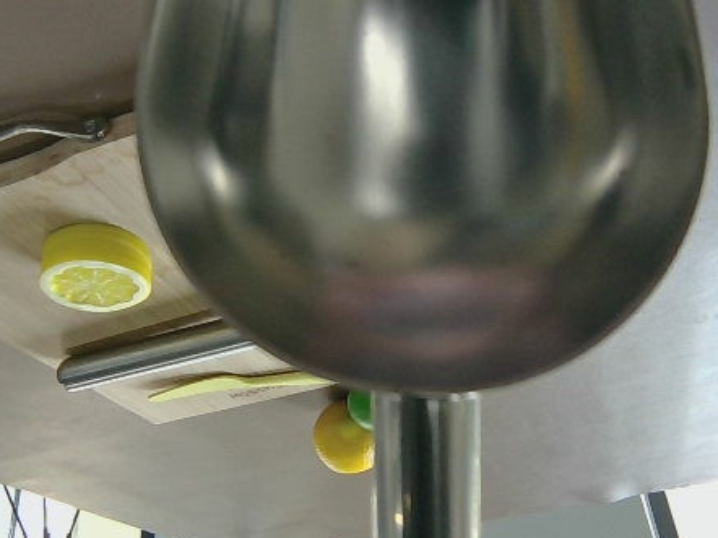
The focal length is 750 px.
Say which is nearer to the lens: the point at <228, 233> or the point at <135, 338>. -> The point at <228, 233> is nearer the lens.
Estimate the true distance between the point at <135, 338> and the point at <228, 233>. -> Somewhere around 430 mm.
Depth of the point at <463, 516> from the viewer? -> 111 mm from the camera.
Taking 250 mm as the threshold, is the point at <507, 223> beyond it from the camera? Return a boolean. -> false
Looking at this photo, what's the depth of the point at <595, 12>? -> Its depth is about 111 mm.
